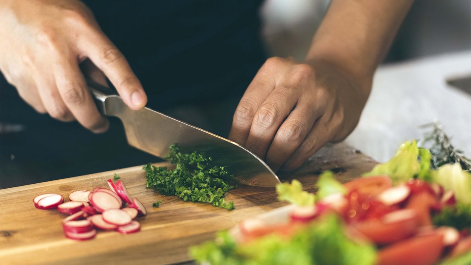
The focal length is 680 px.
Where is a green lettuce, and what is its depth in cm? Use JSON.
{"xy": [405, 164], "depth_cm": 59.2}
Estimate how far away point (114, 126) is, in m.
0.881
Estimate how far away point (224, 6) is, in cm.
89.6
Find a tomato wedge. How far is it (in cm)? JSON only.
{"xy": [369, 185], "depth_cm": 52.5}
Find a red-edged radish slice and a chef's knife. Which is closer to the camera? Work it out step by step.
Red-edged radish slice: at (394, 195), depth ≈ 48.4 cm
Chef's knife: at (182, 134), depth ≈ 69.9 cm
Compare the depths: 48.4 < 69.9
Closer to the camera: red-edged radish slice
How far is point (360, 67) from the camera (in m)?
0.794
